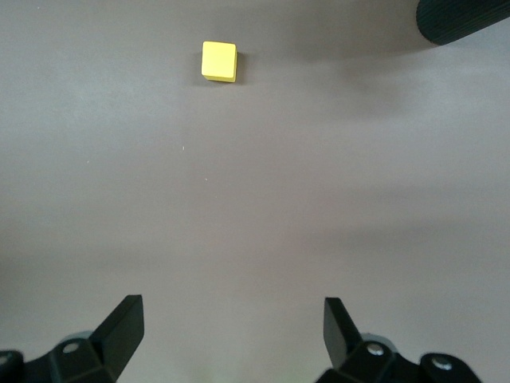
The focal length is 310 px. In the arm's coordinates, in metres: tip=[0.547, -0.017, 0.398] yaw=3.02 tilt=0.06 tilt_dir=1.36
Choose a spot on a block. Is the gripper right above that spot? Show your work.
Block: at (219, 60)
Where the gripper would land: (250, 187)
Error right in the picture ≈ -0.043 m
Error up in the picture ≈ 0.205 m
Picture right, in the arm's axes = (cos(yaw), sin(yaw)) = (cos(3.02), sin(3.02)) = (-0.993, 0.121)
Picture up, in the arm's axes = (-sin(yaw), cos(yaw)) = (-0.121, -0.993)
Move = error right · picture right + error up · picture up = -0.043 · (-0.993, 0.121) + 0.205 · (-0.121, -0.993) = (0.018, -0.209) m
Goal = tip + move = (0.547, -0.017) + (0.018, -0.209) = (0.565, -0.226) m
Distance to move = √(0.018² + (-0.209)²) = 0.210 m
Lined up (within 0.02 m)? 0.210 ≥ 0.02, so no
